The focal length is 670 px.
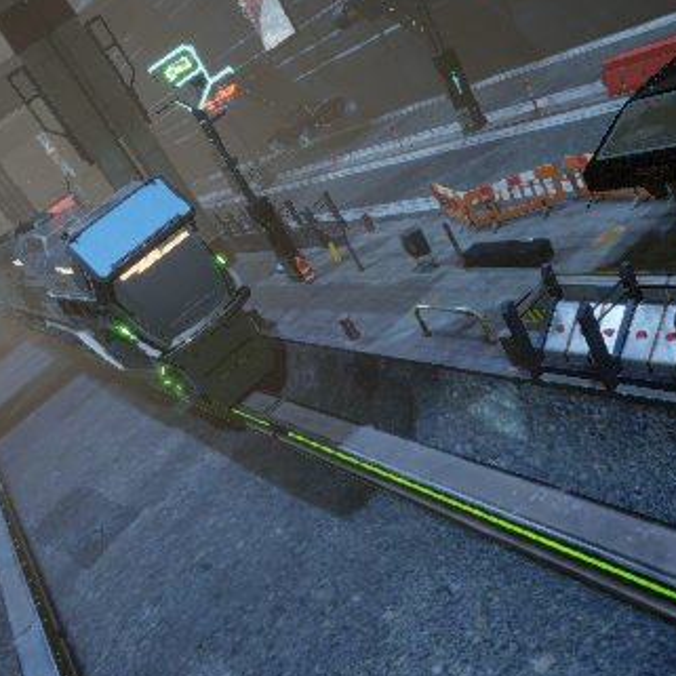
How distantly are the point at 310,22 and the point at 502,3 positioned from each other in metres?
10.1

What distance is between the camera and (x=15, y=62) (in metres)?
38.8

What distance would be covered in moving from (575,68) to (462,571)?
1777 centimetres

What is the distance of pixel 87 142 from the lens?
71.4 feet

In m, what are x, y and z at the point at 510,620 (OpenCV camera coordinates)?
(2.07, 3.45, 8.10)

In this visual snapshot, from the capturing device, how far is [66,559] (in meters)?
15.0

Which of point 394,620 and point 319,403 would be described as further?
point 319,403

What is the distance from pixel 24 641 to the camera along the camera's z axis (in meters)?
11.6

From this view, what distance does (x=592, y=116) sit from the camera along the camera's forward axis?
17846 mm

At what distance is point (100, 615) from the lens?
12373 millimetres

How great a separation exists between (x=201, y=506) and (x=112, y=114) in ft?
46.4

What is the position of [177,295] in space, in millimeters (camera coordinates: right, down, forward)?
(-3722, -900, 15336)

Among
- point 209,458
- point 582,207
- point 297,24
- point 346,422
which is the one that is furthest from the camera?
point 297,24

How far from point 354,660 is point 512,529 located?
8.97ft

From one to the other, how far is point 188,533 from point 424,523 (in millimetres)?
5487

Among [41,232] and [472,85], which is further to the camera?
[472,85]

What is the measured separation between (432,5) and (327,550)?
22.7m

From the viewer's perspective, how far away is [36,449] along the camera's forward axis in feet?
75.7

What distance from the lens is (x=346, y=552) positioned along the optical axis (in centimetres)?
1051

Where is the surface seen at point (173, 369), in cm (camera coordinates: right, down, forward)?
(-393, 80, 1561)

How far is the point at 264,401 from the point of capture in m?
14.9

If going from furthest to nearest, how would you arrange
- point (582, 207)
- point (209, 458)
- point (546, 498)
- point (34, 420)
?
point (34, 420)
point (209, 458)
point (582, 207)
point (546, 498)

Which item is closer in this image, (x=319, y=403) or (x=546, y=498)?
(x=546, y=498)
